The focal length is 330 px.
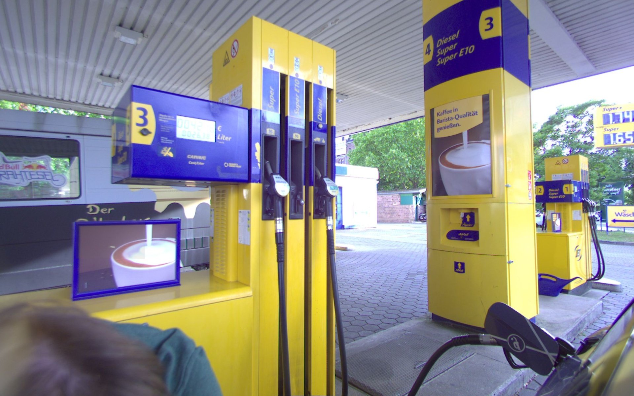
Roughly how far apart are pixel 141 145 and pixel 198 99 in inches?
11.6

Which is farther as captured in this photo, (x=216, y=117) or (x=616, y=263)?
(x=616, y=263)

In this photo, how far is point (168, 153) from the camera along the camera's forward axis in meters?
1.40

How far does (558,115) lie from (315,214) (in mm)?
20939

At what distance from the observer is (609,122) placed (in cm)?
1645

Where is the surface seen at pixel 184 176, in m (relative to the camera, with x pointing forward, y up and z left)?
(1.41, 0.07, 0.55)

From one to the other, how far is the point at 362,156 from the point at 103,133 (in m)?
37.1

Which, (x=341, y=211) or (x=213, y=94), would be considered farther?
(x=341, y=211)

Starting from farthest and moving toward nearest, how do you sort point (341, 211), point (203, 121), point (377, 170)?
point (377, 170), point (341, 211), point (203, 121)

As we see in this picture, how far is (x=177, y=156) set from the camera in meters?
1.22

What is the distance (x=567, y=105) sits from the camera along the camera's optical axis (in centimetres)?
2260

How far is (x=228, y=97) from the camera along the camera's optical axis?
1.41 meters

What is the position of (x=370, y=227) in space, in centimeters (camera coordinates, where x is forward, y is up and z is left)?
(2484, -242, -441)

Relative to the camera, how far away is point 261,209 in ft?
70.5

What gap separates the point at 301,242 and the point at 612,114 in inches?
684

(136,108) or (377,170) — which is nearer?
(136,108)

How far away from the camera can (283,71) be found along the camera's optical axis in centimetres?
146

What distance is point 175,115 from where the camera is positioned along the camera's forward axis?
57.1 inches

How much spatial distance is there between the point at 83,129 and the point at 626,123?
22.1 metres

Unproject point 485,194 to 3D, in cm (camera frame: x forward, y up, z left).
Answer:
(332, 0, -175)

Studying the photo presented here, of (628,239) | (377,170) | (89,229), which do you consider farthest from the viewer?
(377,170)

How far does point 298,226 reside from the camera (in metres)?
10.5

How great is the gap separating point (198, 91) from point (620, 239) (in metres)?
20.4
